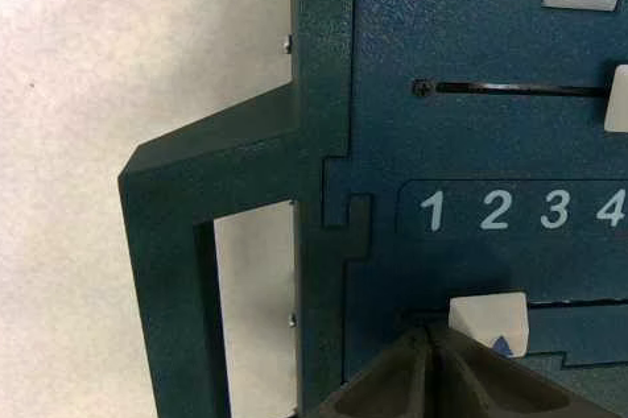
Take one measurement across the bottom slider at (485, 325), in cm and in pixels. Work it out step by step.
Real size ~ 1.9 cm
Edge pixels: (449, 325), (528, 325)
Size in pixels = 528 - 449 = 79 px
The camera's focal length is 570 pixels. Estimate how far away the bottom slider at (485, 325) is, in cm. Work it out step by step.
Distance from the camera = focal length * real size / size in pixels = 570 * 1.9 / 79 = 13.7 cm
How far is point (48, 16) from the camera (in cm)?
17.5
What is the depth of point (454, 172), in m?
0.127
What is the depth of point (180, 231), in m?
0.122
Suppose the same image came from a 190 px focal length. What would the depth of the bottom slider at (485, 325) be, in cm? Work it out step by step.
Distance from the camera = focal length * real size / size in pixels = 190 * 1.9 / 79 = 4.6 cm
